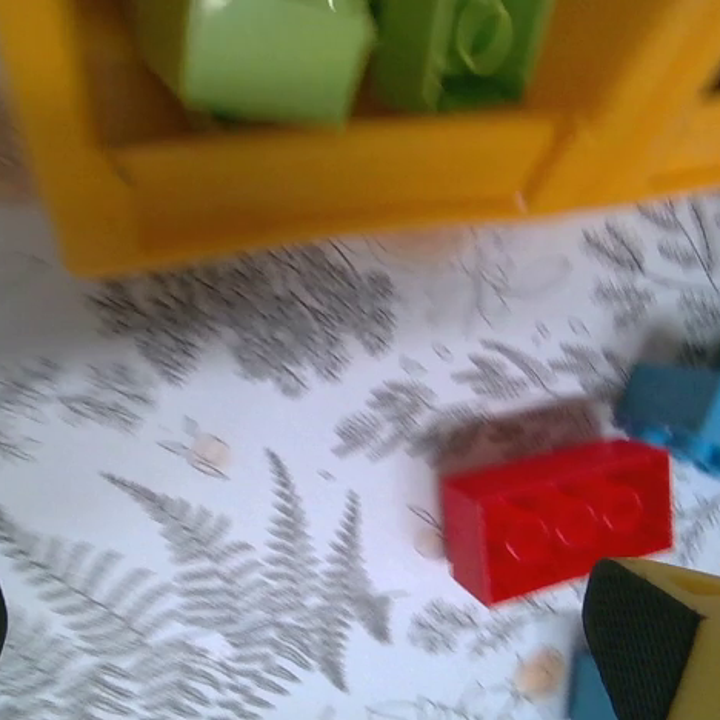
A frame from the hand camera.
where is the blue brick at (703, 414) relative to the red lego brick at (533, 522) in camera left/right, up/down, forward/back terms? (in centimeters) 4.9 cm to the right, 3.0 cm up and 0.2 cm forward
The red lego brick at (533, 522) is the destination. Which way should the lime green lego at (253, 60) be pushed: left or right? right
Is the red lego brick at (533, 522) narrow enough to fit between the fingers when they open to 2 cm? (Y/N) N
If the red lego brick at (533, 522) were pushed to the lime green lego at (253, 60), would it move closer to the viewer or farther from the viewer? closer
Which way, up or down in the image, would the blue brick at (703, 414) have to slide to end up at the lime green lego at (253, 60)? up
